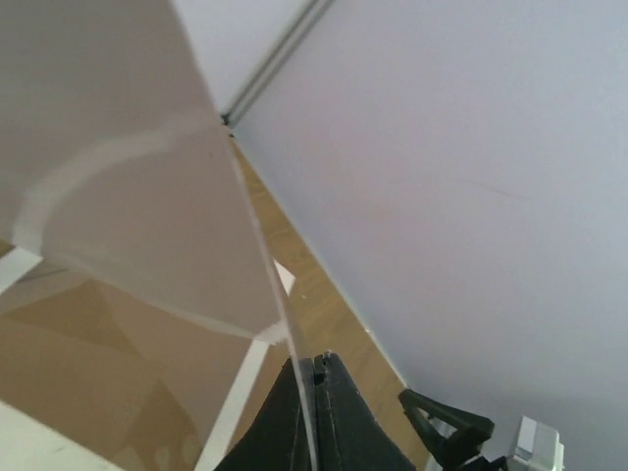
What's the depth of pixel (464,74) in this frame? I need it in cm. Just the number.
55.0
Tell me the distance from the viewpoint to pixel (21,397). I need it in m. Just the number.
0.334
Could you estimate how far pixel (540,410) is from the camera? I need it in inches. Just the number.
24.7
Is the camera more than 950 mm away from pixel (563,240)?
No
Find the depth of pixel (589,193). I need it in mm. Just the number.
509
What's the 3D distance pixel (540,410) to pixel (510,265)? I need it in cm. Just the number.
25.5
